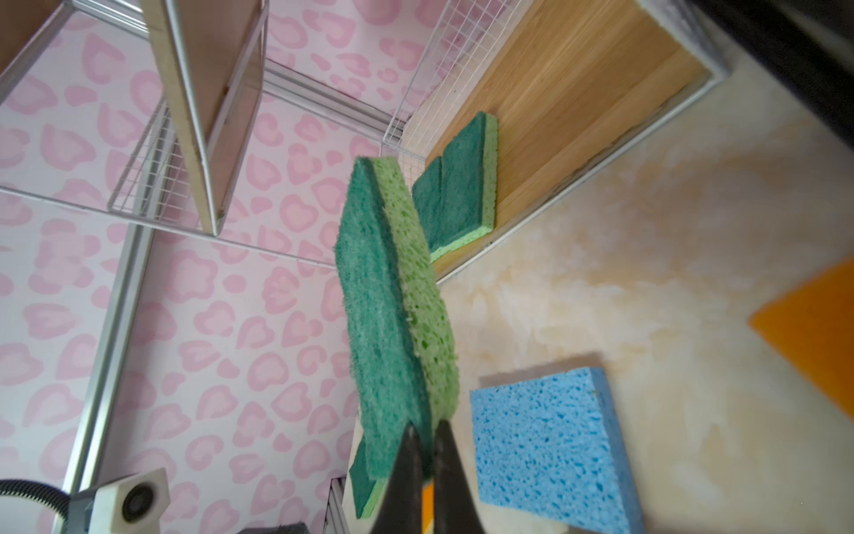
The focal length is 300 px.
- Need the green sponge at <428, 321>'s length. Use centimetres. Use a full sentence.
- The real-world length of the green sponge at <428, 321> comes to approximately 9.9 centimeters.
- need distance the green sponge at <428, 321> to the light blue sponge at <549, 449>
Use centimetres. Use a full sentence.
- The green sponge at <428, 321> and the light blue sponge at <549, 449> are 14.9 centimeters apart.
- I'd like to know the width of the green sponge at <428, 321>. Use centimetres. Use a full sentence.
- To grasp the green sponge at <428, 321>, the gripper must open about 1.2 centimeters.
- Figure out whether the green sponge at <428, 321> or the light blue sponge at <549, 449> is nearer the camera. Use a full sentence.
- From the camera's viewpoint, the closer of the light blue sponge at <549, 449> and the green sponge at <428, 321> is the green sponge.
